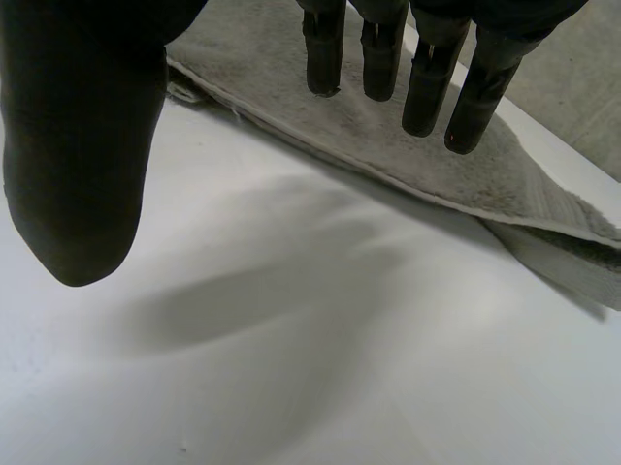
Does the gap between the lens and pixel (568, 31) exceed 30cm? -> yes
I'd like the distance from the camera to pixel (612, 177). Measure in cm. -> 52.2cm
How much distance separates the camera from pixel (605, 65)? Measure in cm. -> 51.2cm
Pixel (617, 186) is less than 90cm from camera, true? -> yes
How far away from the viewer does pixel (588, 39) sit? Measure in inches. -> 20.6in
